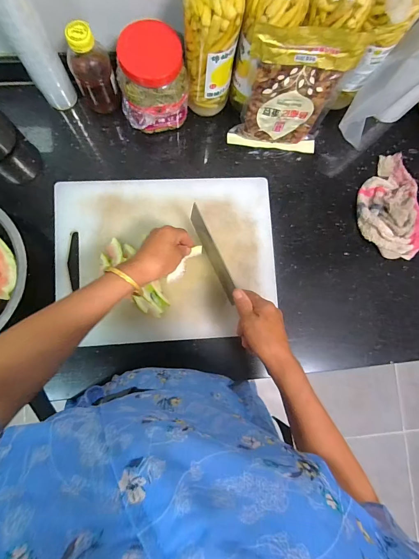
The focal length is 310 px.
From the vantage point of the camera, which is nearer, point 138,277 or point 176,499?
point 176,499

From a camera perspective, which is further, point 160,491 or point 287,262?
point 287,262

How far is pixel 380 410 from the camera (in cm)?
138.3

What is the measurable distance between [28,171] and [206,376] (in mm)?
576

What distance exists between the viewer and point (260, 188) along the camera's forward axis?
1.913ft

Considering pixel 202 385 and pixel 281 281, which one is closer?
pixel 202 385

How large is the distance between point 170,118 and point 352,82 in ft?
1.086

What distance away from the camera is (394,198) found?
58.7cm

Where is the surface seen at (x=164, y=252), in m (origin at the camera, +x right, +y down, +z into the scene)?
(-0.062, -0.037, 0.429)

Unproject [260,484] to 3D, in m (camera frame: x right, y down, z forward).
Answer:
(0.028, 0.113, 0.171)

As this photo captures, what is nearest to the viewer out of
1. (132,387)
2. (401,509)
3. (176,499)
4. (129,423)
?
(176,499)

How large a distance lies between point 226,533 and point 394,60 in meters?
0.663

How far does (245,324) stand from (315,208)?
1.016 feet

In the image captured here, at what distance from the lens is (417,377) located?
4.896 ft

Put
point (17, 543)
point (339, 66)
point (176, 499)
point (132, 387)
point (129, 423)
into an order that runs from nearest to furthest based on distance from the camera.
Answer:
point (17, 543)
point (176, 499)
point (129, 423)
point (132, 387)
point (339, 66)

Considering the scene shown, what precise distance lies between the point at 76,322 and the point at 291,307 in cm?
38.2

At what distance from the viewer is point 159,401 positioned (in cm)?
28.8

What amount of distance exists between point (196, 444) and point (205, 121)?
61.5 centimetres

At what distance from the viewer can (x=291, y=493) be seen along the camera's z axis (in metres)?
0.170

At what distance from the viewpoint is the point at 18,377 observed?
288 mm

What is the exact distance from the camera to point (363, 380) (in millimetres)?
1363

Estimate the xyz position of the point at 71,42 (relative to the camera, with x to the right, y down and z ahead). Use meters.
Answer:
(-0.201, -0.345, 0.450)

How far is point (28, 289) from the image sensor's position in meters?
0.830
